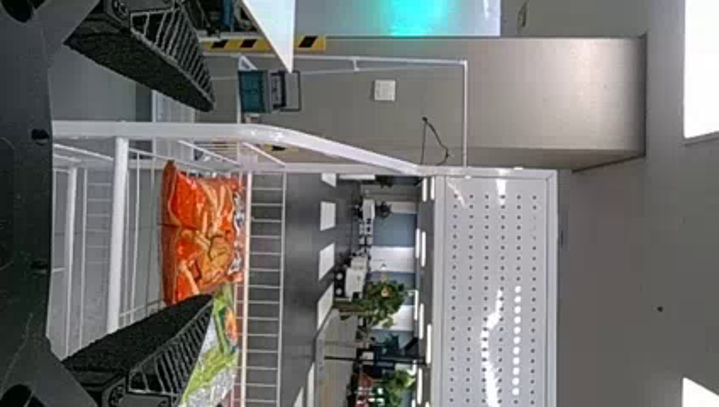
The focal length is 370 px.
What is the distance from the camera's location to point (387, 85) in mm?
2219

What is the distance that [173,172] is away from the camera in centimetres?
37.1

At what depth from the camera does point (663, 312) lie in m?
1.936

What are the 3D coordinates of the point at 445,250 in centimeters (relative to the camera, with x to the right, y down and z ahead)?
(13.6, 7.7, 58.4)

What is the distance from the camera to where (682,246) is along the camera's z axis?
6.001ft

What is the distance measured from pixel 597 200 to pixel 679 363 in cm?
109.8

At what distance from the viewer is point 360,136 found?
223.7cm

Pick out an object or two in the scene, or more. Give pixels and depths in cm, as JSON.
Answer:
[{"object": "green plastic snack bag", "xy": [219, 346], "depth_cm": 47.9}]

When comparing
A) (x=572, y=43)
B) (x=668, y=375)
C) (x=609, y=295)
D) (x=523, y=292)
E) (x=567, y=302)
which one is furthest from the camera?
(x=567, y=302)

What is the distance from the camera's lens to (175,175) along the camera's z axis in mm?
370

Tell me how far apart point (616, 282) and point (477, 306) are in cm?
230.6

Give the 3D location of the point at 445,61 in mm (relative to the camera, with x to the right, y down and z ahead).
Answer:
(453, -744, 1942)

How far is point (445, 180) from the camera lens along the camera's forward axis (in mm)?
590

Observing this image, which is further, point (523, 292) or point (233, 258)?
point (523, 292)

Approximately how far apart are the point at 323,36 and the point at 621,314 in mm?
2549

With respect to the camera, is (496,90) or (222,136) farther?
(496,90)

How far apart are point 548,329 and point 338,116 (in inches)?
73.99

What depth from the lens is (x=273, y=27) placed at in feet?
3.961
